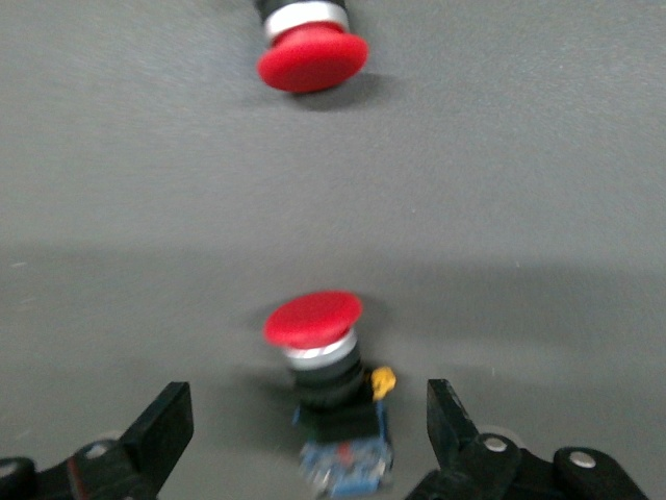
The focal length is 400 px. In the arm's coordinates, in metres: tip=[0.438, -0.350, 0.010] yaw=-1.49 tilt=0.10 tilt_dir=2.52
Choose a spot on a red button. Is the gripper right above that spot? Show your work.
Red button: at (323, 391)
Going straight down, the gripper lands at: (310, 407)
Gap right in the picture ≈ 0.006 m
Gap up in the picture ≈ 0.012 m
Picture right, in the arm's axes = (cos(yaw), sin(yaw)) = (cos(-1.49), sin(-1.49)) = (0.081, -0.997)
Picture up, in the arm's axes = (-sin(yaw), cos(yaw)) = (0.997, 0.081)
Move = gap right × picture right + gap up × picture up = 0.006 × (0.081, -0.997) + 0.012 × (0.997, 0.081) = (0.012, -0.005) m
New position = tip + move = (0.438, -0.350) + (0.012, -0.005) = (0.450, -0.355) m
Distance to move = √(0.012² + (-0.005)²) = 0.013 m
Lined up (within 0.02 m)? 0.013 < 0.02, so yes
